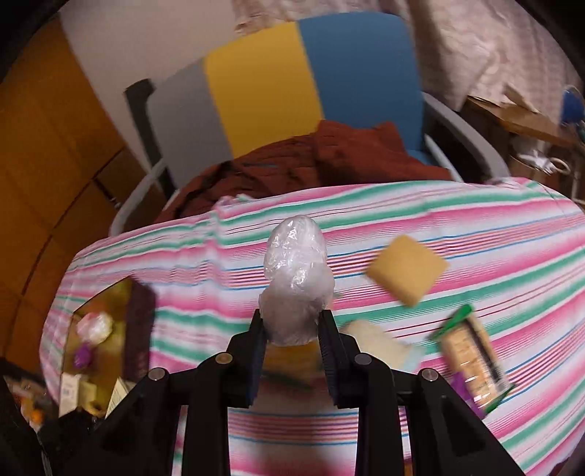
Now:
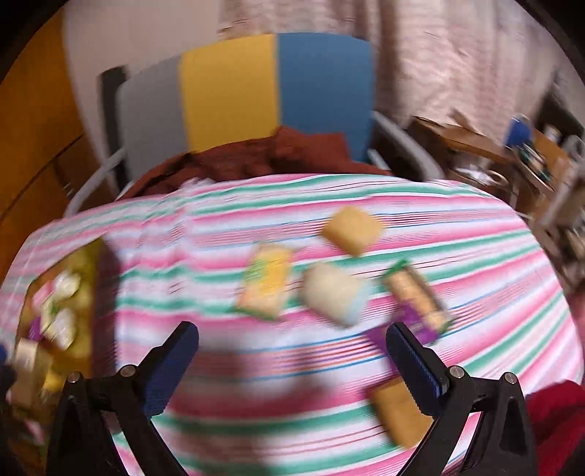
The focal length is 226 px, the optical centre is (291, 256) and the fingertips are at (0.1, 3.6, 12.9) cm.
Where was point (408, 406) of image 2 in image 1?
out of view
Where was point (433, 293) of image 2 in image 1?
[494, 352]
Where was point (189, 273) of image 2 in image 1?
[217, 321]
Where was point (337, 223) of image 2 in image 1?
[387, 260]
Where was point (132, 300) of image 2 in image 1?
[163, 345]
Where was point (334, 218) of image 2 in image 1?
[384, 250]
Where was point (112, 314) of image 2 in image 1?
[146, 355]
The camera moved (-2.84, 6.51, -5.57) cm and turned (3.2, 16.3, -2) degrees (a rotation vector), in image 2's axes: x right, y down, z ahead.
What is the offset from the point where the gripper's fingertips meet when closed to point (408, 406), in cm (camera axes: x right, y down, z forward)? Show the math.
Match in image 1: out of view, so can't triangulate
Estimated depth ≈ 14.2 cm
Right of the camera ≈ 10.1 cm
Down from the camera ≈ 12.8 cm
Offset = (right, down, depth) - fingertips = (10.1, 12.8, 14.2) - (0.1, 3.6, 12.9) = (10.0, 9.2, 1.3) cm
Between the fingers? no
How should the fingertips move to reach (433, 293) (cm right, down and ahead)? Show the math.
Match in image 1: (494, 352)
Lens distortion: too large to triangulate
Estimated depth ≈ 22.7 cm
Right of the camera ≈ 16.8 cm
Down from the camera ≈ 4.4 cm
Offset = (right, down, depth) - fingertips = (16.8, 4.4, 22.7) - (0.1, 3.6, 12.9) = (16.7, 0.8, 9.8) cm
Between the fingers? no
